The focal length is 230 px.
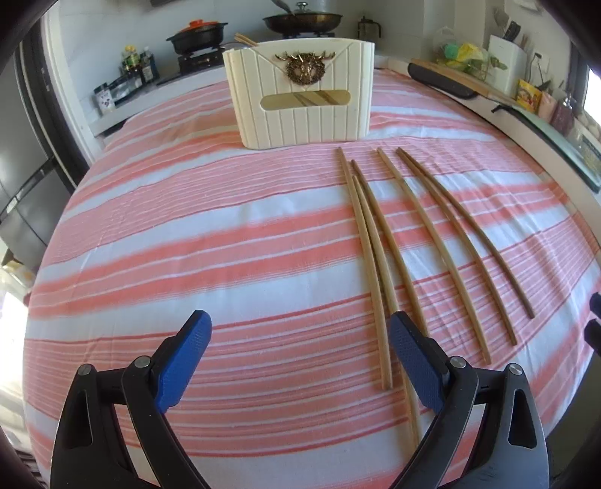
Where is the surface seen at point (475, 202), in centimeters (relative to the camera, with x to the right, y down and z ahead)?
(18.3, -4.7, 18.6)

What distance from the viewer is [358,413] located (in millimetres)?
98

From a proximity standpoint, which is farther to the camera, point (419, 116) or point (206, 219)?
point (419, 116)

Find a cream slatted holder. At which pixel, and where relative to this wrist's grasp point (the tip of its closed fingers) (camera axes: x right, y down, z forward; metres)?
(304, 102), offset (0.006, -0.190, 0.080)

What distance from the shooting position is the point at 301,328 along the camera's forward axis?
13.1cm

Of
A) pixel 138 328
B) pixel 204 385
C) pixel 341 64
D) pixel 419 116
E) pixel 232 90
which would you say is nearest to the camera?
pixel 204 385

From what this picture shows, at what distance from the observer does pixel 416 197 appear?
0.607 ft

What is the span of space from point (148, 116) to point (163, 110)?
50 millimetres

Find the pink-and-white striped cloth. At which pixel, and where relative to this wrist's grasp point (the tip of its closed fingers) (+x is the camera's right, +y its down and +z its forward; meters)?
[188, 241], offset (-0.091, -0.041, 0.046)

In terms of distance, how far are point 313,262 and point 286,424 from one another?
0.343 feet

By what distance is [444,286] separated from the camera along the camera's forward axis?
138mm

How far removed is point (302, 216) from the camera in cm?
18.3

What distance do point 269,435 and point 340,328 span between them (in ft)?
0.247

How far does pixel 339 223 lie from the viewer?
176 mm

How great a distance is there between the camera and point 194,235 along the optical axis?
18.0cm

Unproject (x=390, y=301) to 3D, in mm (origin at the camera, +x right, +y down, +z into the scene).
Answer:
(57, 33, 134)

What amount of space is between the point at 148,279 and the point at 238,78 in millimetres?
206

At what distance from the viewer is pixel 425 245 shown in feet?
0.523

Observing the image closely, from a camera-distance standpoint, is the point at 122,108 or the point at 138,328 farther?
the point at 122,108
